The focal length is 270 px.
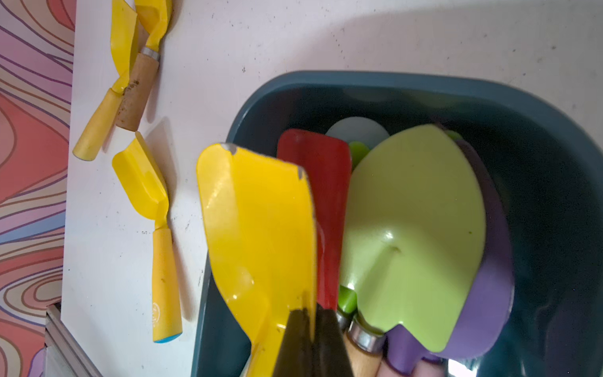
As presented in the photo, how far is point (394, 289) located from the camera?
0.130 meters

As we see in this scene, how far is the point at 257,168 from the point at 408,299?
92mm

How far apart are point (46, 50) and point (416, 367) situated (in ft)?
2.280

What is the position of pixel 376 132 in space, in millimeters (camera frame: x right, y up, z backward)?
(41, 29, -141)

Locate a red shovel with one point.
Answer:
(329,192)

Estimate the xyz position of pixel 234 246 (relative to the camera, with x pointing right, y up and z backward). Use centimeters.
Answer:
(-3.1, -2.5, -12.8)

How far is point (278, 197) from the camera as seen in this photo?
0.097 meters

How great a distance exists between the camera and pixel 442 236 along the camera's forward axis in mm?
115

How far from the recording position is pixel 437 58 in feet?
0.479

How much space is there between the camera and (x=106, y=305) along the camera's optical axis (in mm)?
415

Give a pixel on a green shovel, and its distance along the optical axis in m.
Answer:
[411, 240], 0.122 m

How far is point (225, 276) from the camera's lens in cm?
13.8

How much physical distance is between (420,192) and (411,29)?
0.099m

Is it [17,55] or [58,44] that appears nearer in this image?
[17,55]

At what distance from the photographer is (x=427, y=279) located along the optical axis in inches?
4.73

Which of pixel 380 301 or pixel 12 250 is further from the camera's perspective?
pixel 12 250

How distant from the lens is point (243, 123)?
148 millimetres

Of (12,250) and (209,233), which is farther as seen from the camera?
(12,250)

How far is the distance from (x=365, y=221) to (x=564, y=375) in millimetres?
83

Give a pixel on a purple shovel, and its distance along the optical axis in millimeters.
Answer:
(494, 298), 113 millimeters
